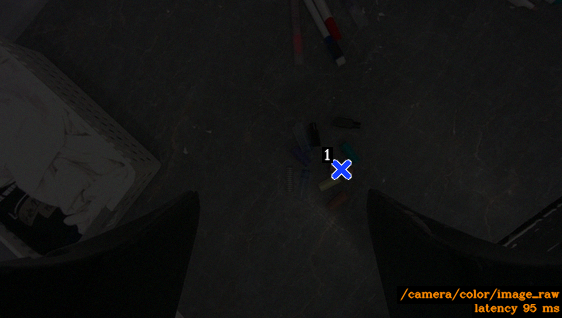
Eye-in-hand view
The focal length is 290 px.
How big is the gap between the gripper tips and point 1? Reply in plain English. It's 25.3 cm.
